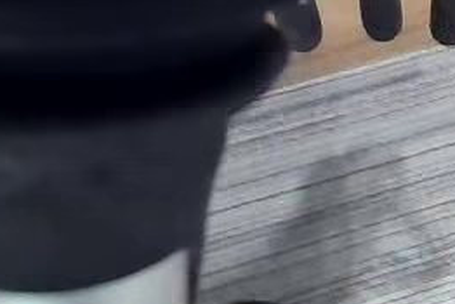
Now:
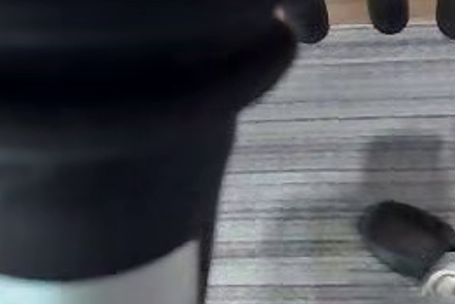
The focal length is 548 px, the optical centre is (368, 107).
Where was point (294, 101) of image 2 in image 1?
hidden
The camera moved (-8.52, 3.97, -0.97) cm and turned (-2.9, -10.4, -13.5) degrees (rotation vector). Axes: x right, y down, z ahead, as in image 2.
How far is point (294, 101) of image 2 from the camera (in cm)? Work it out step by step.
Match in image 1: hidden, so can't triangulate
Depth by eye ≈ 62.0 cm
